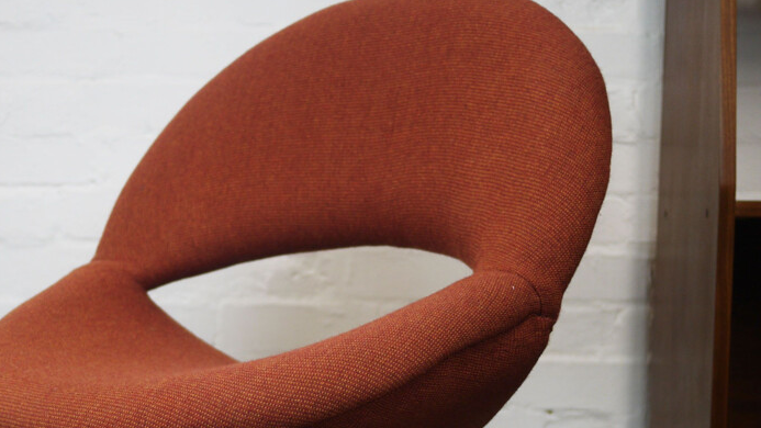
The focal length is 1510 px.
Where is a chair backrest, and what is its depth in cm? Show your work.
Location: (381, 143)
Edges: (122, 191), (605, 103)
Apparent span = sqrt((605 - 122)^2 + (191 - 103)^2) = 491 px
True span: about 52.8 cm
Depth = focal length * true span / apparent span = 1510 * 52.8 / 491 = 162.4 cm
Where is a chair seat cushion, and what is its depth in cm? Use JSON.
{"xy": [228, 409], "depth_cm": 123.9}
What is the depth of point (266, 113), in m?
1.683
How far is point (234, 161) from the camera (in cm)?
168.8
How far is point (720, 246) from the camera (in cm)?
174.8
